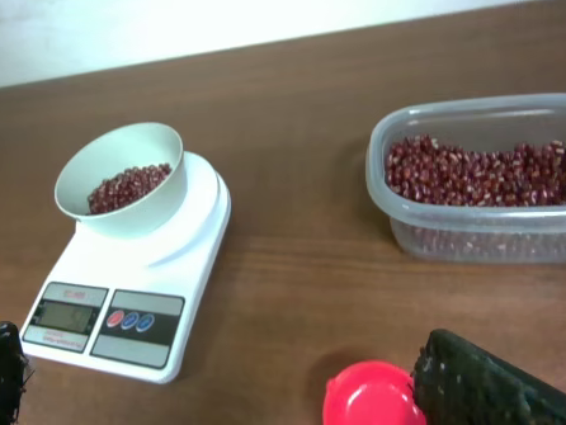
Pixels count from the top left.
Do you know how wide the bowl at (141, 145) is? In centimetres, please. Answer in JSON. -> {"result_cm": 11.9}
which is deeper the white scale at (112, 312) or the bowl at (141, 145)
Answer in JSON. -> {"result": "bowl"}
